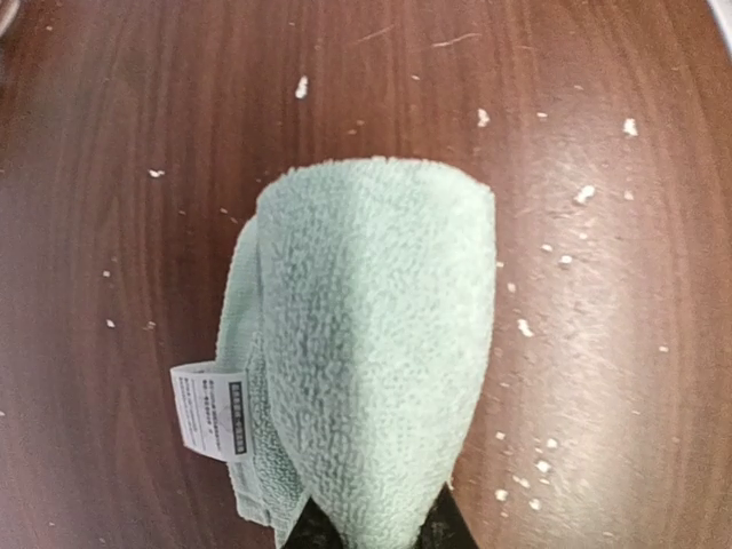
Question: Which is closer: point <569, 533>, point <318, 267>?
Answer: point <318, 267>

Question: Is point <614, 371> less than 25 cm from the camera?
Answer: yes

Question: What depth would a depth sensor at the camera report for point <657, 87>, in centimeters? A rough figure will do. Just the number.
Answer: 10

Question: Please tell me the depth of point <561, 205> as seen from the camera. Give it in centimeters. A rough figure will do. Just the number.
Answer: 11

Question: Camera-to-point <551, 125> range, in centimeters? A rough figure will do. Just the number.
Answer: 11

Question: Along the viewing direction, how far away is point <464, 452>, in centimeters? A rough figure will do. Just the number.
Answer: 11

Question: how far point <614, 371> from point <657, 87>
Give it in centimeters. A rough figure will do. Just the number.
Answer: 10

